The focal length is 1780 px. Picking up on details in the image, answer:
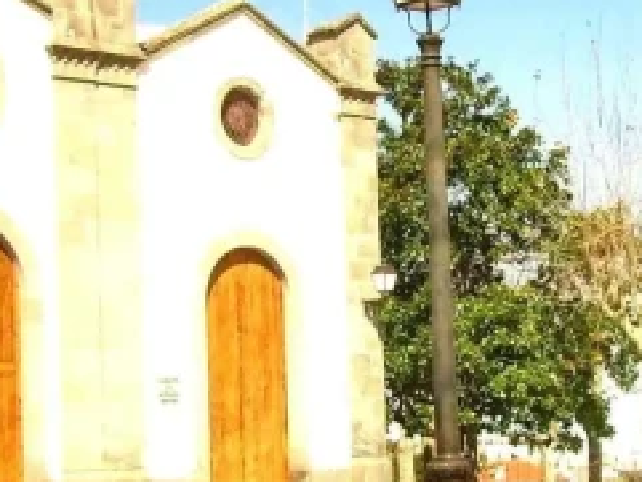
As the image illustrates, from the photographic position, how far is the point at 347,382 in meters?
25.7

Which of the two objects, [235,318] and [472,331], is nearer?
[235,318]

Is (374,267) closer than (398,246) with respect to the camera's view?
Yes

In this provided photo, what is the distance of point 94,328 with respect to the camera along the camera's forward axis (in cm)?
2295

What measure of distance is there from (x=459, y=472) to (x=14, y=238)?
45.8 feet

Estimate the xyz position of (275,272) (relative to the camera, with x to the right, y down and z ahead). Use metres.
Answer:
(-0.65, 0.46, 25.44)

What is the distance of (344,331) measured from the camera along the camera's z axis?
25.9 metres

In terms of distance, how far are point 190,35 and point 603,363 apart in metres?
12.4

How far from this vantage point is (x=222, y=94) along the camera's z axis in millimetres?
24998

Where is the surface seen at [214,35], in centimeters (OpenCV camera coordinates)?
(-149, -286, 2498)

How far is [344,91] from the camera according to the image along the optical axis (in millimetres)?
26516

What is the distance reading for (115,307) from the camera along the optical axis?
76.0 feet

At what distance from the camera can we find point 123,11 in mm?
23871

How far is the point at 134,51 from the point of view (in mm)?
23774

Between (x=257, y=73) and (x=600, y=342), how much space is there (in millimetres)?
9880

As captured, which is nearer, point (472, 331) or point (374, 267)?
point (374, 267)

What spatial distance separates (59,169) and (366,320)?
556 centimetres

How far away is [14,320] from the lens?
73.9 ft

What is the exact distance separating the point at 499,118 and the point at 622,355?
256 inches

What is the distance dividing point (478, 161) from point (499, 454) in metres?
30.2

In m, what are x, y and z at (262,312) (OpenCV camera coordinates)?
(-0.83, 1.02, 25.18)
